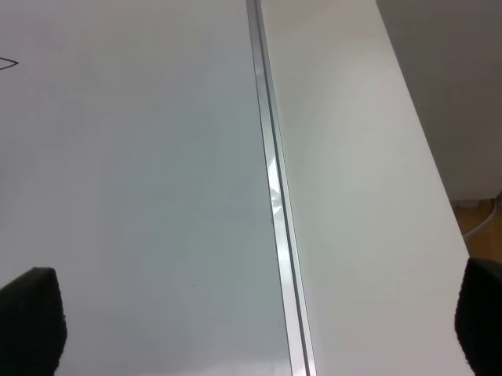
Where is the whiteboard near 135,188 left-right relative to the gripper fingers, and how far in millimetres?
Left by 101 millimetres
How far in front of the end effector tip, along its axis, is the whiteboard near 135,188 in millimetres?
309 millimetres
